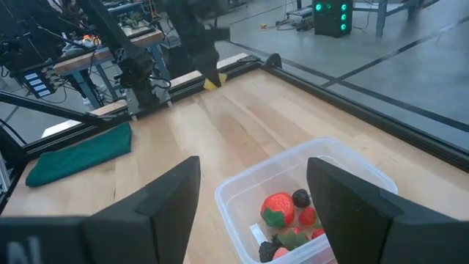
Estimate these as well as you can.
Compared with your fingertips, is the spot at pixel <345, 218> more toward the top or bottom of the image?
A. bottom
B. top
A.
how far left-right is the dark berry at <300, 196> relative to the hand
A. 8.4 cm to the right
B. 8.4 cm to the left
A.
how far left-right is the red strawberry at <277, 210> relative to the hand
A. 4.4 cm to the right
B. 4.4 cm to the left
A.
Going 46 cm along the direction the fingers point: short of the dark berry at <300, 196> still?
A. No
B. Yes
A.
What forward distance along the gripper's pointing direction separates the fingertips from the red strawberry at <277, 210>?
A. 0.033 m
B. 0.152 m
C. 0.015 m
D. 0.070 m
B.
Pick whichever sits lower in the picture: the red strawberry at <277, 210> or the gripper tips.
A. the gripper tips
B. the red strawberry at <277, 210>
B.
